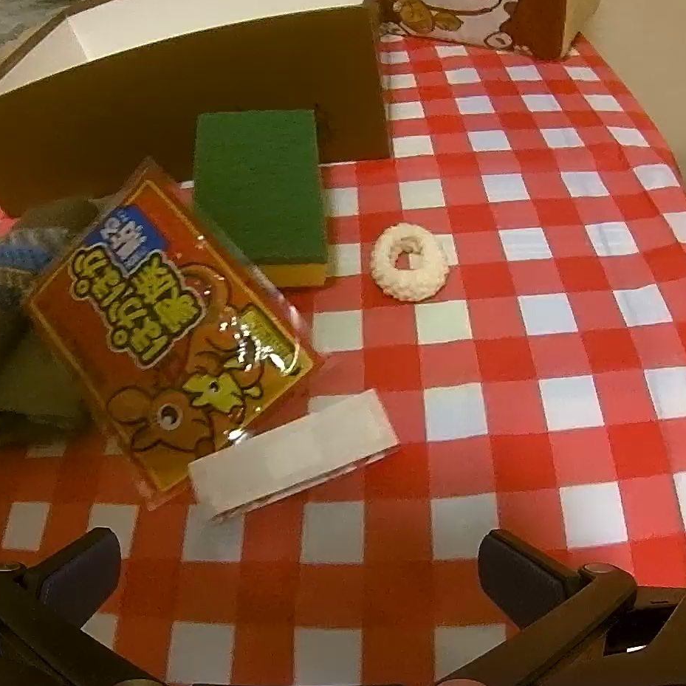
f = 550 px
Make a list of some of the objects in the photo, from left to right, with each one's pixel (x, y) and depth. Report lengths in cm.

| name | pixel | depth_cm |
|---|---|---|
| red snack package | [177, 346] | 26.3 |
| green sponge | [258, 178] | 28.2 |
| white rectangular packet | [351, 433] | 23.3 |
| white ring | [420, 283] | 27.8 |

